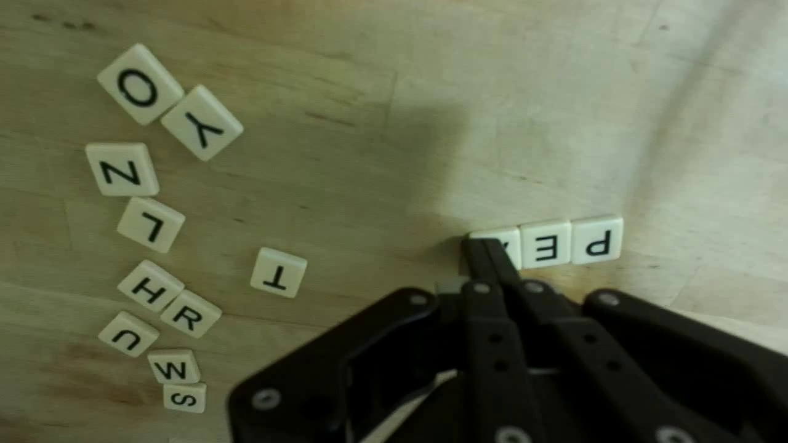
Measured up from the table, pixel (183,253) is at 0.0 cm.
